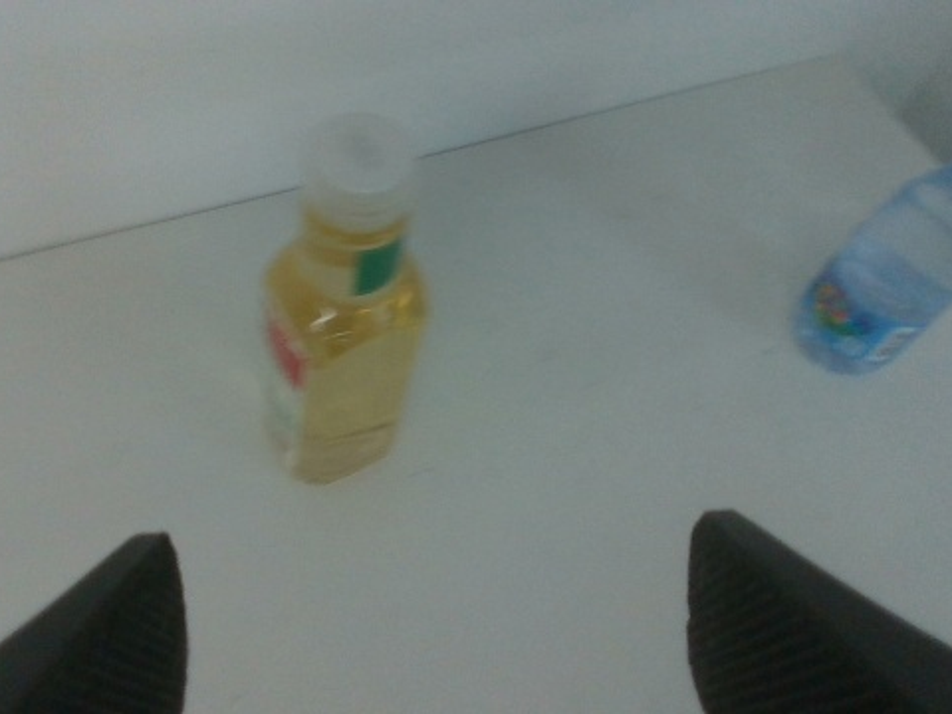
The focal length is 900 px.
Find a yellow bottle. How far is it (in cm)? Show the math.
Position in the image: (342, 316)
Edges: (266, 298), (427, 298)
Span in pixels = 427 - 266 = 161 px
Real span: about 6.7 cm
Depth = focal length * real span / span in pixels = 900 * 6.7 / 161 = 37.5 cm
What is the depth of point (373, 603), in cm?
43.4
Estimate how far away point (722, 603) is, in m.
0.11
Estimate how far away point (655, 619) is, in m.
0.45
